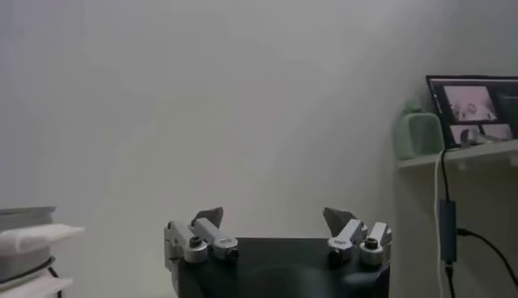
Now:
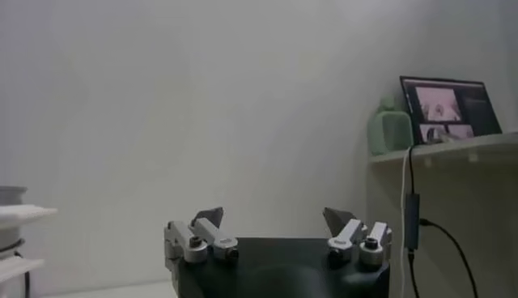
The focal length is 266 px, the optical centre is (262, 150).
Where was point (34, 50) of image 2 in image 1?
[62, 71]
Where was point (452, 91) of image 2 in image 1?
[484, 88]
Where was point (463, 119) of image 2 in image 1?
[499, 118]
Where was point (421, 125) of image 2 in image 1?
[452, 127]
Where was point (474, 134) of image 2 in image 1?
[513, 133]
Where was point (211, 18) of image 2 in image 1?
[228, 28]
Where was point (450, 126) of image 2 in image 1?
[484, 126]
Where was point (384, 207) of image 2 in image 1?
[414, 214]
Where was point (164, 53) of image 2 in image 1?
[183, 66]
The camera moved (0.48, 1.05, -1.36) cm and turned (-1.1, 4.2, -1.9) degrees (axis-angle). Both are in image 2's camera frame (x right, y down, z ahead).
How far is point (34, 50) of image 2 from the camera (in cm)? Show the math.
In image 1: (62, 71)
Lens distortion: small
With the camera's turn undone = (62, 71) rotated by (1.1, -4.2, 1.9) degrees = (31, 53)
Disparity in x = 31 - 34 = -3 px, too small to triangulate
Estimated depth ≈ 62.6 cm
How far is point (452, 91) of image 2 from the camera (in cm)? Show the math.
In image 1: (484, 88)
Lens distortion: small
With the camera's turn undone = (484, 88) rotated by (1.1, -4.2, 1.9) degrees = (455, 93)
Disparity in x = 455 - 452 = 3 px, too small to triangulate
Estimated depth ≈ 92.9 cm
